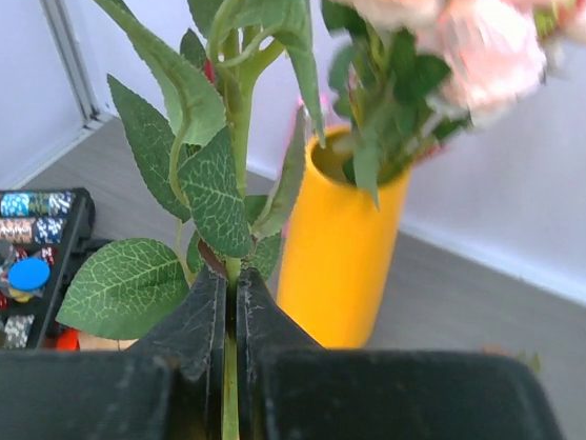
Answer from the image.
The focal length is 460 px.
Depth-wise, which is further back, point column 162, row 215 or point column 492, row 321?
Answer: point column 162, row 215
Who is nearer to the camera, point column 375, row 83 or point column 500, row 241?
Answer: point column 375, row 83
Give me the range from the camera to point column 582, row 287. [millimeters]
Answer: roughly 648 millimeters
From the camera's point of view, is point column 217, row 90 more than 300 millimeters away?
Answer: no
If you measured straight from point column 492, row 321 to point column 500, row 241 with a ruler, what would you get in millimeters?
Answer: roughly 119 millimeters
How distant is point column 217, row 90 from point column 238, row 139 in millimeters?
Answer: roughly 15 millimeters
Quick check: how far is point column 582, row 287 from point column 375, row 83 in millimeters?
Answer: roughly 511 millimeters
What is the depth value of point column 238, row 139 in millimeters?
Answer: roughly 123 millimeters
